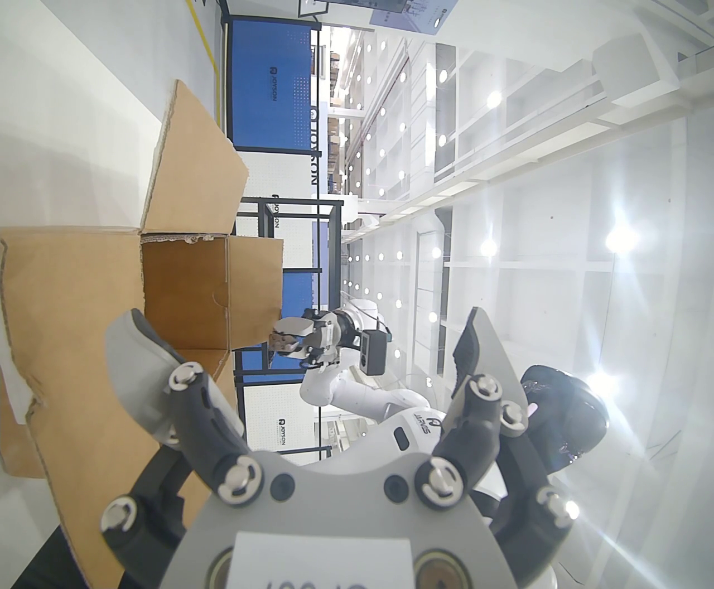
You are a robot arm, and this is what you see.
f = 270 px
### quick q: the box located at 184,290 under 2 feet from the cam?
A) No
B) Yes
B)

### what is distance of the spot at pixel 619,204 to the camera
A) 4.9 feet
B) 10.4 feet
C) 2.3 feet
D) 22.4 feet
B)

### Which is at a greater distance from the camera, the spot at pixel 486,71 or the spot at pixel 587,564?
A) the spot at pixel 486,71
B) the spot at pixel 587,564
A)

### Could you estimate how far the spot at pixel 395,207 is from the camera?
A) 21.9 feet
B) 11.3 feet
A)

### What distance is the spot at pixel 616,302 from the camera at?
A) 21.0 feet
B) 10.4 feet
B)

### For the log: distance between the box located at 184,290 and the spot at pixel 486,71?
A) 40.4 feet
B) 19.3 feet
C) 9.2 feet
B)

### Tell me the distance from the viewpoint to the spot at pixel 468,18.
A) 4.3 feet
B) 8.5 feet
C) 33.5 feet
D) 16.9 feet
B)

